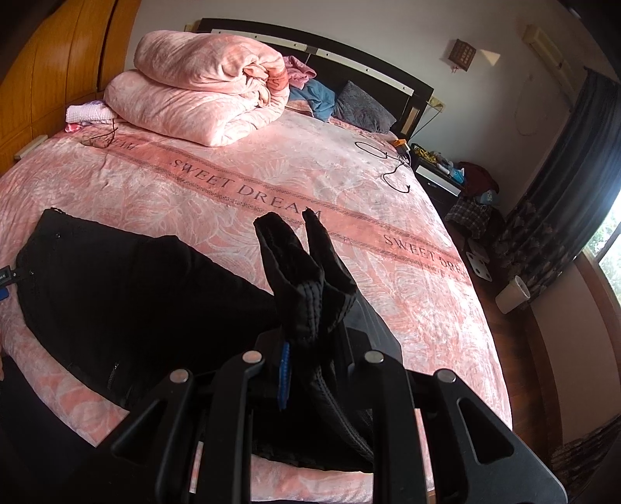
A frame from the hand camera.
* **estimated 3D distance, point (x=476, y=302) to point (x=436, y=163):** 143 centimetres.
* **white bin position in the image:** (x=512, y=299)
* **camera range to point (x=324, y=375):** 10 centimetres.
* **nearest to cam (the folded pink duvet at pixel (x=206, y=101)|point (x=264, y=389)):** Point (x=264, y=389).
* **pixel of the bed:** (x=311, y=175)
